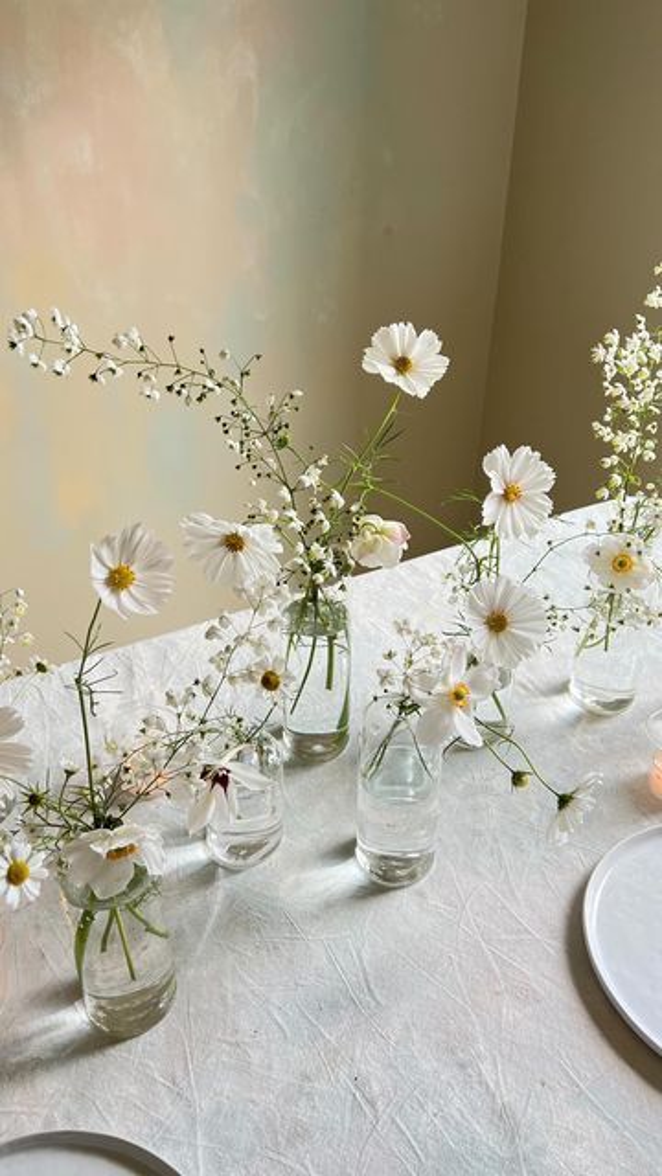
Which object, the glass bud vase at [396, 796] or the green stem at [83, 704], has more distance to the camera?
Answer:
The glass bud vase.
Give an estimate of the overall length of the glass bud vase at [396, 796]. A rough figure will do.
Answer:
133 mm.
Determine the physical width of the glass bud vase at [396, 796]. A rough figure will do.
Answer:
58 mm.
How far off is the white daisy-like flower at [113, 857] from whoever took this picture? A rough figure will do.
Answer:
856 mm.
